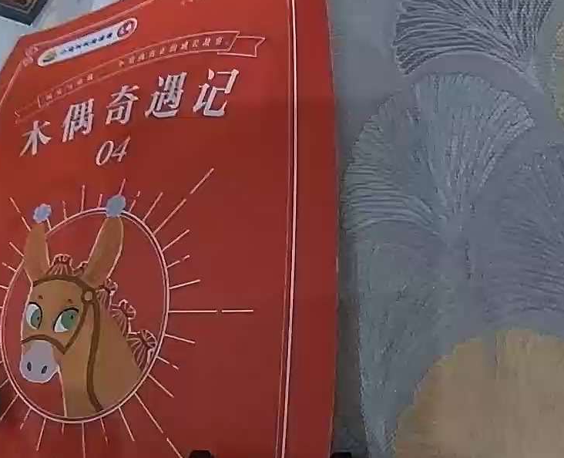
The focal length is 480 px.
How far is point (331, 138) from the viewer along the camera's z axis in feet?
0.42

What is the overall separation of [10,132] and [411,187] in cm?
16.2

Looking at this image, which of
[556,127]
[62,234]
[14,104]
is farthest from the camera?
[14,104]

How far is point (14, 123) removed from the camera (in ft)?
0.59

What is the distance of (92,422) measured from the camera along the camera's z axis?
0.12 metres

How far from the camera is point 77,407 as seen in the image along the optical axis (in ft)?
0.41

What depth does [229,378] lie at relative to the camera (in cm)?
11.8

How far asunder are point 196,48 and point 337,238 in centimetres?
9.1

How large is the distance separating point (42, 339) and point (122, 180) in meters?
0.06

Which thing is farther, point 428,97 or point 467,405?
point 428,97

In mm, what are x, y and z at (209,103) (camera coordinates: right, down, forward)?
(-23, -41, 150)

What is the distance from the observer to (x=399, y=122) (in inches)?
4.72

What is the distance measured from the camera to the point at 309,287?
0.12m

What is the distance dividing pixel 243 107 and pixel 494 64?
0.07 meters

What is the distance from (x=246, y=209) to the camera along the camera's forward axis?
0.435 feet

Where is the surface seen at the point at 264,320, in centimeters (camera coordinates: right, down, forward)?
(-0.4, 2.4, 12.1)

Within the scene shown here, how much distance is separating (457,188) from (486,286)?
0.078 ft

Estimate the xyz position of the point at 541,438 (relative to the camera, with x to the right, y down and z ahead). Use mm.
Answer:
(55, 40, 81)

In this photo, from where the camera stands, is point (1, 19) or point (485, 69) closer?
point (485, 69)

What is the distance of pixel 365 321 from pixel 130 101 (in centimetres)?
11.5

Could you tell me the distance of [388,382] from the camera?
0.354 feet

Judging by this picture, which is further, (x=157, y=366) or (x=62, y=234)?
(x=62, y=234)

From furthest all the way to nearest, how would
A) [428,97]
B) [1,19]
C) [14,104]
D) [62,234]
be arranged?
[1,19] → [14,104] → [62,234] → [428,97]
